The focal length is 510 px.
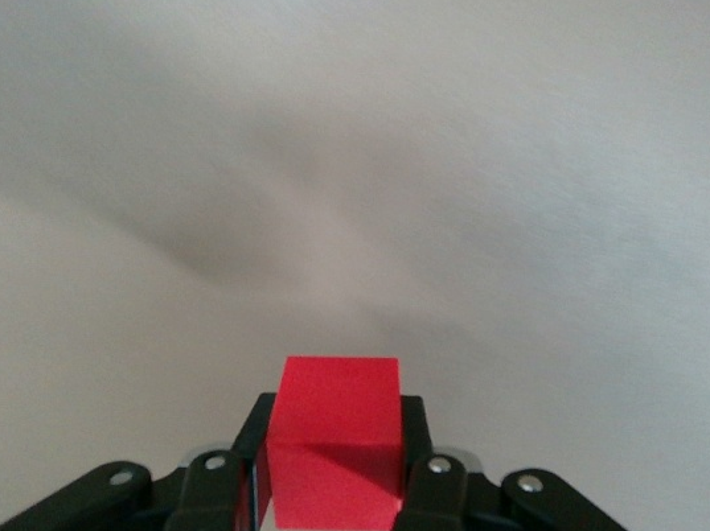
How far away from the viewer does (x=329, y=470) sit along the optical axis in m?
0.131

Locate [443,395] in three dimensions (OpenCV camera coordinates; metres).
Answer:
(0.045, 0.066, 0.259)

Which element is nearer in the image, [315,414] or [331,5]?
[315,414]

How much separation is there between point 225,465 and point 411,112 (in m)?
0.143

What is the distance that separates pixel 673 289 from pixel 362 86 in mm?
171

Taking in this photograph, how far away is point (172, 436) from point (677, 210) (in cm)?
26.6

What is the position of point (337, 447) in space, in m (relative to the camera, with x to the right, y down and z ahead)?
(-0.004, 0.045, 0.128)

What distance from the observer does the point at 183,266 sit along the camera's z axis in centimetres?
22.9

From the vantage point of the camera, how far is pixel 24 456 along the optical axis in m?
0.275

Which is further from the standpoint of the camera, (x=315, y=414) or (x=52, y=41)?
(x=52, y=41)

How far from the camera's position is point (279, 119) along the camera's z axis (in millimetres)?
201

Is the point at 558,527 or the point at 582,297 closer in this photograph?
the point at 558,527

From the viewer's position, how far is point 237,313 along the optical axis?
238mm

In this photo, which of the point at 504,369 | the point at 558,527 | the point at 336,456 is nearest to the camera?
the point at 558,527

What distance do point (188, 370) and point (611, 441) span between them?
8.86 inches

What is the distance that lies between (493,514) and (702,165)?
18.1cm

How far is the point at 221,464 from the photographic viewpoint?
119mm

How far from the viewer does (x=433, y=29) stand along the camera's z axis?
0.186m

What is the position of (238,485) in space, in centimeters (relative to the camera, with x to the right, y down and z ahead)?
(-2.5, 4.7, 11.2)

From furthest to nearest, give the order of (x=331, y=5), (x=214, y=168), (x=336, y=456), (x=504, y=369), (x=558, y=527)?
(x=504, y=369) > (x=214, y=168) > (x=331, y=5) > (x=336, y=456) > (x=558, y=527)

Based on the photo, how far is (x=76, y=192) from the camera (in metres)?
0.215

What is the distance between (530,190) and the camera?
0.699ft

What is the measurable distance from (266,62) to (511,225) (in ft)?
0.395
